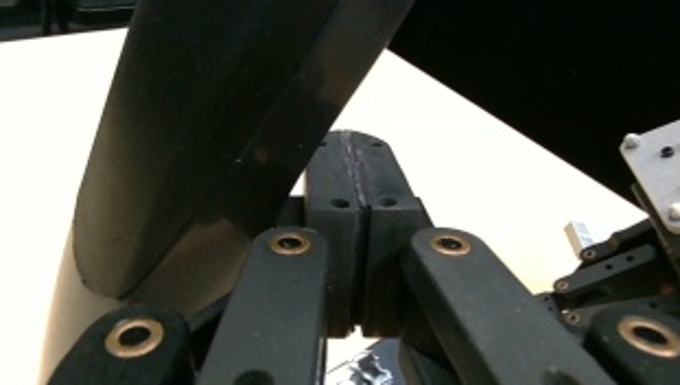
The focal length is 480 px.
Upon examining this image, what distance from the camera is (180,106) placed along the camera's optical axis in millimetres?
78

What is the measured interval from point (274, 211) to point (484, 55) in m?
1.098

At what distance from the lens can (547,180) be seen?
443 millimetres

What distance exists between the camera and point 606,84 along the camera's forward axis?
94.4 cm

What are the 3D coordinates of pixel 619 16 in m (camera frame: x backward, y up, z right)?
(-0.887, 0.324, 0.513)

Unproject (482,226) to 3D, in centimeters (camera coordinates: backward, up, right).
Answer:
(-37.3, -2.6, 10.8)

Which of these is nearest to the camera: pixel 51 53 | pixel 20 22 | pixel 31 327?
pixel 31 327

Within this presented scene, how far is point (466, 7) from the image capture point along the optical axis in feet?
3.507

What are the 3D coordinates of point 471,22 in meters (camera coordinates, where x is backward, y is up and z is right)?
(-1.077, 0.384, 0.295)

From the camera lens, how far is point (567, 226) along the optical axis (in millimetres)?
390

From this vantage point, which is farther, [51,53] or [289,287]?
[51,53]

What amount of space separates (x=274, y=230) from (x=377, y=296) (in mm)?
22

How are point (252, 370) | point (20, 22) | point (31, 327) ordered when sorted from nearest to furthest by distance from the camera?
point (252, 370) → point (31, 327) → point (20, 22)

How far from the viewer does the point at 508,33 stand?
1.030 meters

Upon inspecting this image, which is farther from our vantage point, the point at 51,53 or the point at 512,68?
the point at 512,68

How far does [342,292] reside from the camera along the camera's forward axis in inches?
3.33

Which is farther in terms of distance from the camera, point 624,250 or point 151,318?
point 624,250

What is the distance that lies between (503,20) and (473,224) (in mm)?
802

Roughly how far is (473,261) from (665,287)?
206 millimetres

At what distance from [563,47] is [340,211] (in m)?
1.036

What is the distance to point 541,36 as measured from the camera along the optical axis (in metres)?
0.988

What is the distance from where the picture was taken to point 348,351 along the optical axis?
263 millimetres
